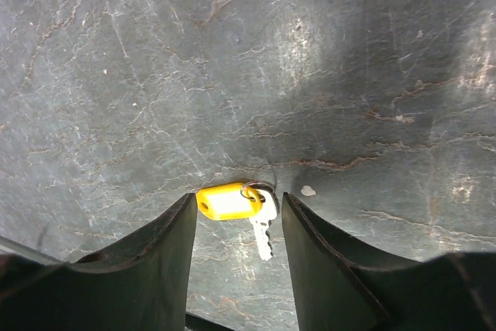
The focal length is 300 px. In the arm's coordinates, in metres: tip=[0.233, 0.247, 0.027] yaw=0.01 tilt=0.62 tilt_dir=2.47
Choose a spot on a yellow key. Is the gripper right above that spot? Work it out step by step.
Yellow key: at (222, 203)
Where the gripper would land: (252, 186)
Gap right in the picture ~ -0.018 m
Gap up in the picture ~ -0.017 m
Picture right, in the arm's axes = (cos(yaw), sin(yaw)) = (cos(0.01), sin(0.01)) = (1.000, 0.010)
Picture up, in the arm's axes = (-sin(yaw), cos(yaw)) = (-0.010, 1.000)
Move = gap right * picture right + gap up * picture up = -0.018 * (1.000, 0.010) + (-0.017) * (-0.010, 1.000) = (-0.018, -0.017) m
Goal = tip + move = (0.233, 0.247) + (-0.018, -0.017) = (0.215, 0.230) m
Distance to move = sqrt((-0.018)**2 + (-0.017)**2) = 0.025 m
Lined up (within 0.02 m)? 0.025 >= 0.02, so no
